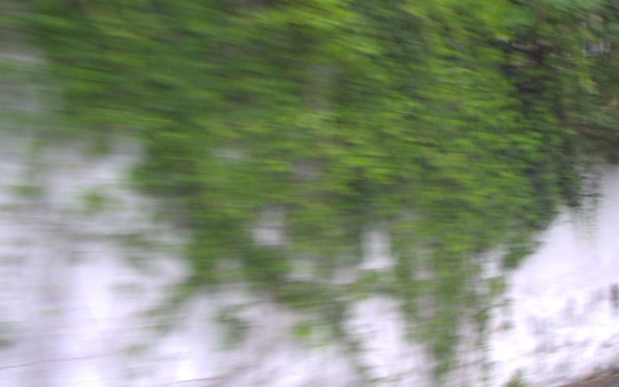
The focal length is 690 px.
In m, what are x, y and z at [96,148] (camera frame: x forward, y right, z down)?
(3.87, -1.09, -0.22)

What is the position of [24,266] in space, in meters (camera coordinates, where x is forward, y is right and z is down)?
(3.62, -1.36, 0.35)

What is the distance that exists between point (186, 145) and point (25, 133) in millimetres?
763

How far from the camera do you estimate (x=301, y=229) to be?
14.9ft

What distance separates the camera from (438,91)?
5.18 meters

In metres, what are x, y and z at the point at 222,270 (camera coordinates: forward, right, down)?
(4.22, -0.50, 0.45)

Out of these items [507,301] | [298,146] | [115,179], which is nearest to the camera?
[115,179]

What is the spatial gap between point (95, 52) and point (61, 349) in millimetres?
1444

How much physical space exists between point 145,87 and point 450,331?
2.80 m

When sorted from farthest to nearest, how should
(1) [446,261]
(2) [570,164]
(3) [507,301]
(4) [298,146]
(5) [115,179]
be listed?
(2) [570,164] > (3) [507,301] > (1) [446,261] > (4) [298,146] > (5) [115,179]

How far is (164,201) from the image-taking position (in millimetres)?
4074

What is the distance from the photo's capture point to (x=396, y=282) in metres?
5.01

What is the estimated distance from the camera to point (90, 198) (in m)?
3.76

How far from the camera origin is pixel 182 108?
3970 millimetres

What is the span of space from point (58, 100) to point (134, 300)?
41.6 inches

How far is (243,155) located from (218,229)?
0.46 meters

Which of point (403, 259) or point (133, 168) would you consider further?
point (403, 259)

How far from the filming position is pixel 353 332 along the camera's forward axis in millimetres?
4720

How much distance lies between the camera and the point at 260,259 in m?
4.28

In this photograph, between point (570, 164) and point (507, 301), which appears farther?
point (570, 164)

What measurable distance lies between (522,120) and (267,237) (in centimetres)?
260

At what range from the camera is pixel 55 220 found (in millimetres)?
3729

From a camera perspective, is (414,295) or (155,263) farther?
(414,295)
